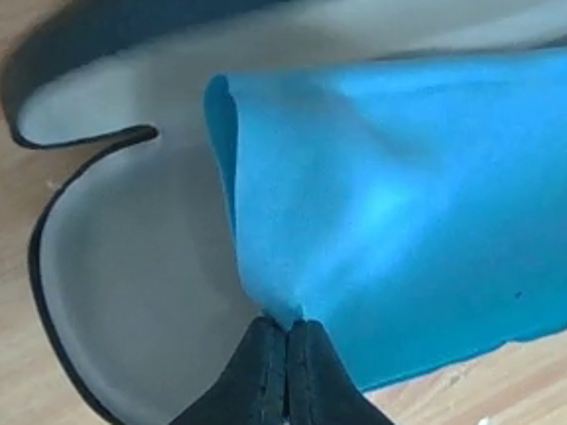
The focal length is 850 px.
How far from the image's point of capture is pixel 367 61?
0.525ft

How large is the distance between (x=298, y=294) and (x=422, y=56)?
62 millimetres

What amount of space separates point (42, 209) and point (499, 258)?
0.089 meters

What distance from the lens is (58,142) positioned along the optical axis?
0.506 ft

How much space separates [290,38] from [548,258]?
0.221 feet

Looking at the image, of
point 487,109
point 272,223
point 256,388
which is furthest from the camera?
point 487,109

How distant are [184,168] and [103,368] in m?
0.040

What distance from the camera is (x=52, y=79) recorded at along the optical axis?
0.146m

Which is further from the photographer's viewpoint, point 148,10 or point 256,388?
point 148,10

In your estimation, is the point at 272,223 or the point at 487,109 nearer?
the point at 272,223

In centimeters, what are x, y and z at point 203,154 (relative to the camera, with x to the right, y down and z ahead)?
(-1.5, -1.1, 16.4)

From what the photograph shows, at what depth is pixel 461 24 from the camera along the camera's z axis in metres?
0.173

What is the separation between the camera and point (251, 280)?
5.41 inches

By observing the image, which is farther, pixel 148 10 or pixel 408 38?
pixel 408 38

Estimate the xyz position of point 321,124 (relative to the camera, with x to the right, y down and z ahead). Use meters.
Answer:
(0.007, -0.015, 0.147)

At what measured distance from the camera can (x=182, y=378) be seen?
6.16 inches

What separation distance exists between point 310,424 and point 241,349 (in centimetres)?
3.1

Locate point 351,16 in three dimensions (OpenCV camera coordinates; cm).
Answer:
(1.3, -3.7, 15.9)

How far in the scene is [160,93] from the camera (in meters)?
0.154

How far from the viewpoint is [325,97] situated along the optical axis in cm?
15.0

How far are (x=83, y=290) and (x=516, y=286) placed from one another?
0.271ft

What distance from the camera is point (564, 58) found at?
0.560 feet

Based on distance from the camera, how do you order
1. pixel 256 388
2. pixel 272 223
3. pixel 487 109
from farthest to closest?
pixel 487 109 → pixel 272 223 → pixel 256 388
